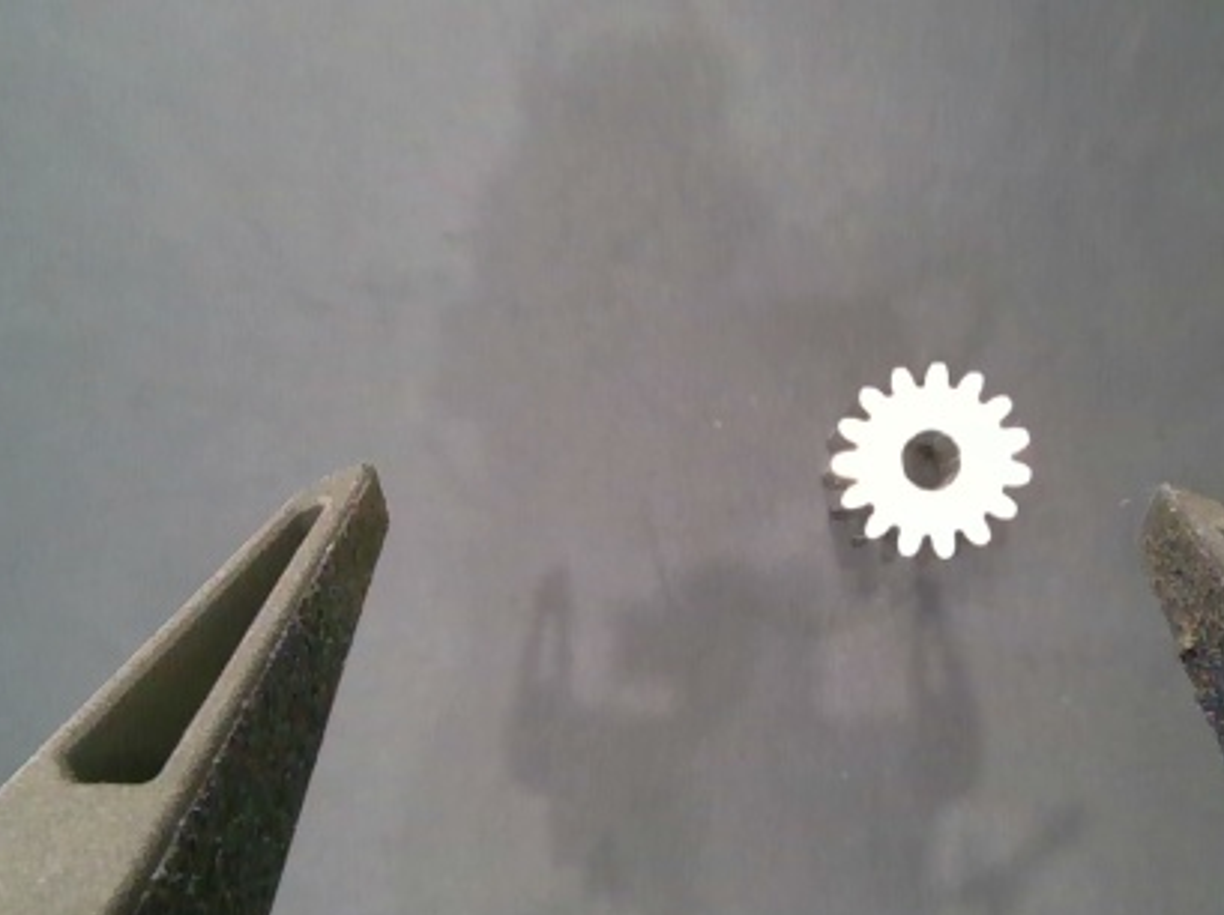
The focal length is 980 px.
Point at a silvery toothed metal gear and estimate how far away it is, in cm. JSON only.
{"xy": [926, 467], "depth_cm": 26.3}
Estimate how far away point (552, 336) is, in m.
0.287
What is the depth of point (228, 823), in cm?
8.0
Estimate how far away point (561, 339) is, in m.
0.287
